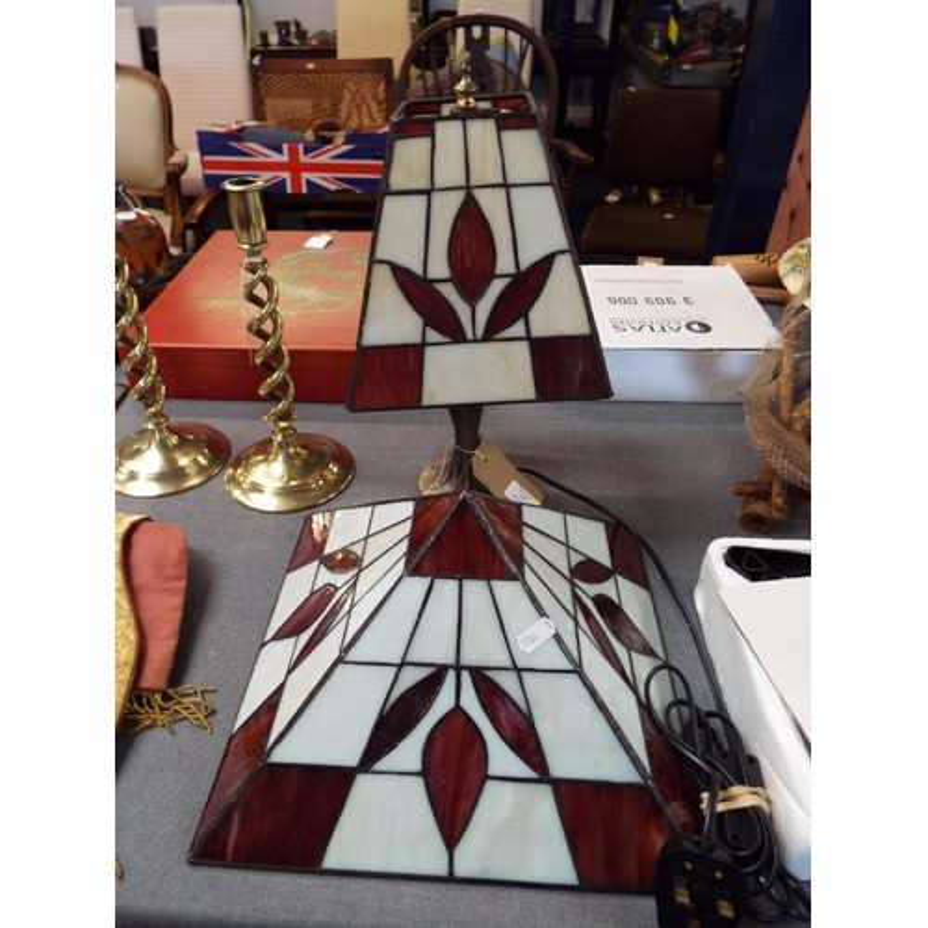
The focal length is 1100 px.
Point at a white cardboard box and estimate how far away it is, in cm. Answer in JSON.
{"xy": [765, 680], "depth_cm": 74.9}
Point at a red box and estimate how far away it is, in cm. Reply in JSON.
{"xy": [223, 318], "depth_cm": 112.3}
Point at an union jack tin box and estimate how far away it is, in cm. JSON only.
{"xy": [294, 162], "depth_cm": 185.7}
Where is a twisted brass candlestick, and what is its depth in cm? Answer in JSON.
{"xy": [286, 450], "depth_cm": 100.6}
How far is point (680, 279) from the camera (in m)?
1.193
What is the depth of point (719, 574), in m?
0.837
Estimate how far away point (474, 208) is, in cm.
76.5
